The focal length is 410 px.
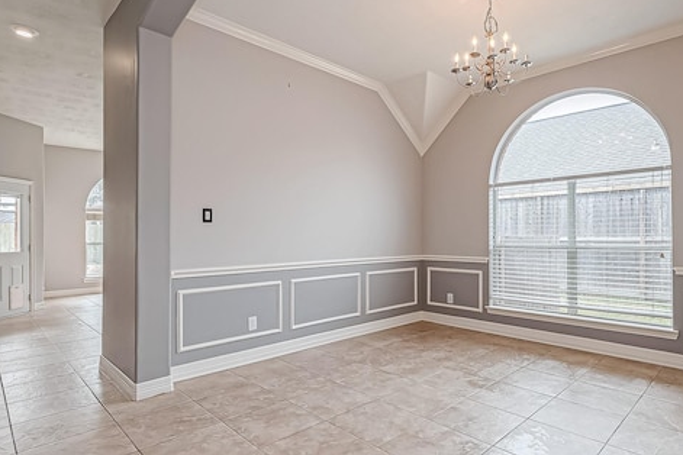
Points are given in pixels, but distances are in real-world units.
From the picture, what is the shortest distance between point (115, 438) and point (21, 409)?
0.98m

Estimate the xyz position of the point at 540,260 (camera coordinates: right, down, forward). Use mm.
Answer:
(2225, 356, 4567)

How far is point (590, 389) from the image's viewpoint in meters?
3.18

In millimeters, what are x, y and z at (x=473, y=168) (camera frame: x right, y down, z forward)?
(1630, -731, 5005)

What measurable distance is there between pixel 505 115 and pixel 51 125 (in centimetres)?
682

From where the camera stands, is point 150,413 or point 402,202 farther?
point 402,202

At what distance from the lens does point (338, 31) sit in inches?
146

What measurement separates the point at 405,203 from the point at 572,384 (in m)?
2.80

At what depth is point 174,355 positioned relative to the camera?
342 cm

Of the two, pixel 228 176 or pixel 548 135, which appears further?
pixel 548 135

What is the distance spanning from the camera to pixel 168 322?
10.5 feet

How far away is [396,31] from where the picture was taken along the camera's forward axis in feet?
12.2

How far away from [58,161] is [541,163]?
27.6ft

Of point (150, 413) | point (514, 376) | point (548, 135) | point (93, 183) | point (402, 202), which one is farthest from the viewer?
point (93, 183)

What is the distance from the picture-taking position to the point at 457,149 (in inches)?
203

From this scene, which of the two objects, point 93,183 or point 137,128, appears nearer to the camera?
point 137,128

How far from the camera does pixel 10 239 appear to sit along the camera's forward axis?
632cm

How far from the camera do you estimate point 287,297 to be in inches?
164

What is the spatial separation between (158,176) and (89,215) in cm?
666

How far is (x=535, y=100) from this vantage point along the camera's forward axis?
14.6 ft

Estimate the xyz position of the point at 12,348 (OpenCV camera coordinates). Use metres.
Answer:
(-3.44, 1.26, 4.50)

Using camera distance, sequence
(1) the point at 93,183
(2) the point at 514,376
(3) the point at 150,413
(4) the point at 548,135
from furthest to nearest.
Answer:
(1) the point at 93,183 > (4) the point at 548,135 > (2) the point at 514,376 > (3) the point at 150,413

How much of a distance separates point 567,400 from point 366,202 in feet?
9.26
